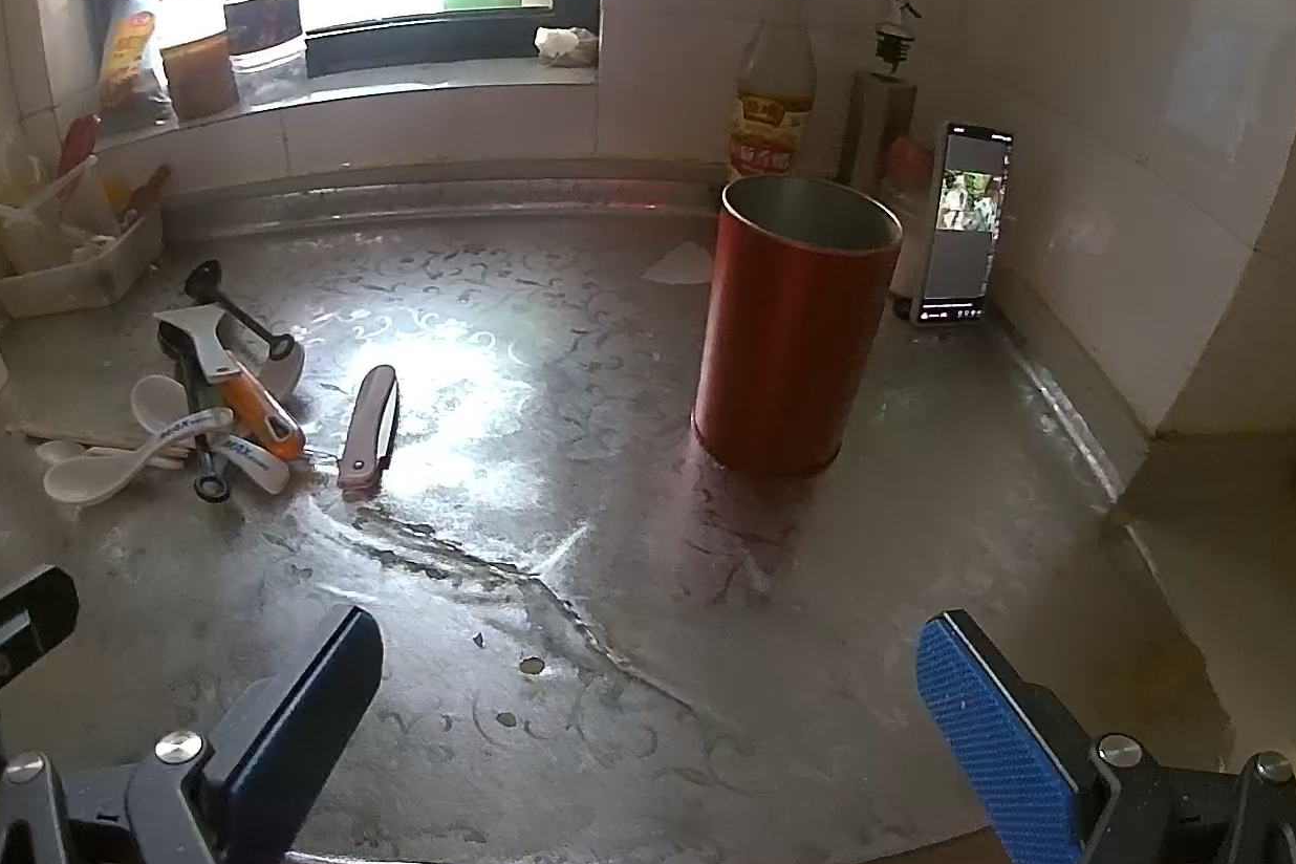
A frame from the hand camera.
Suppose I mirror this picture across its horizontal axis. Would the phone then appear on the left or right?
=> right
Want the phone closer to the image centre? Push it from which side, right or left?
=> right
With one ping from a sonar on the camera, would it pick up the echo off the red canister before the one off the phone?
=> yes
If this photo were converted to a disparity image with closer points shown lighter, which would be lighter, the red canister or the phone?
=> the red canister
